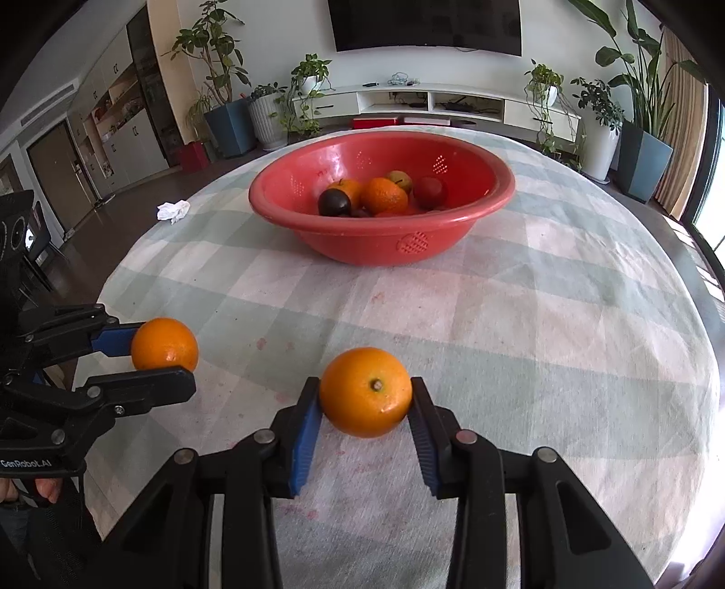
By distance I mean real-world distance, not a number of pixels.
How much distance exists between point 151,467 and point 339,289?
171mm

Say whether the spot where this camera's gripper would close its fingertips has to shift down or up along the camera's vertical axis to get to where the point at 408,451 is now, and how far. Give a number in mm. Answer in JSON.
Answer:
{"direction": "down", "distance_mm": 26}

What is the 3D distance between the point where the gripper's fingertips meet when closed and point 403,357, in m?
0.03

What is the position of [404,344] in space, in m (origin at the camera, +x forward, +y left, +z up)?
(0.152, -0.023, -0.016)

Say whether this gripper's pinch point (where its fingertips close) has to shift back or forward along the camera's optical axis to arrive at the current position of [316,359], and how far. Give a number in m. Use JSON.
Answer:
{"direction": "forward", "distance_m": 0.024}

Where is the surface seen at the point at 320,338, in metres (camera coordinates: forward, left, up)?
(0.161, 0.025, -0.014)

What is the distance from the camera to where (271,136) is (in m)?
1.83

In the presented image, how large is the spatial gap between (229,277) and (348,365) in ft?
0.51

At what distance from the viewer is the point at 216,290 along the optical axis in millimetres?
200

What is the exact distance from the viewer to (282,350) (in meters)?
0.16

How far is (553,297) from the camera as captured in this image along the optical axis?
157 mm

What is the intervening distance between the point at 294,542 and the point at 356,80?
2431mm

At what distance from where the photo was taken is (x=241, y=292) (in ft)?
0.64

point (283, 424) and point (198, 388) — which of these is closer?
point (283, 424)

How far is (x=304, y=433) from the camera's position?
83mm

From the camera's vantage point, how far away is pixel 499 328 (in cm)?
15.0

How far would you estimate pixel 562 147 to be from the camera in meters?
1.22

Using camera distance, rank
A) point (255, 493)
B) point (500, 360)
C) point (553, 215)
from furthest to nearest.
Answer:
point (553, 215) > point (500, 360) > point (255, 493)

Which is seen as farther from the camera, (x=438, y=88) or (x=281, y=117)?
(x=281, y=117)

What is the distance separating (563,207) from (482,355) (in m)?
0.22

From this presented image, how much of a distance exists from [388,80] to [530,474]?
91.85 inches

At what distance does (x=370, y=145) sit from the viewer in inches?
9.65

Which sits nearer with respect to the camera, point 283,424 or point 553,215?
point 283,424

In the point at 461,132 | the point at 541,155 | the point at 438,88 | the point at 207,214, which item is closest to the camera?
the point at 207,214

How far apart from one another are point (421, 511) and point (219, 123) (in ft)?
8.96

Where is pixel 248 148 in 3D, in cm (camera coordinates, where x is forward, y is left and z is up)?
(203.7, 104.2, 150.1)

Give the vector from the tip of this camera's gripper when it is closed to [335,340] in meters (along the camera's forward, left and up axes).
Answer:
(0.030, 0.017, 0.022)
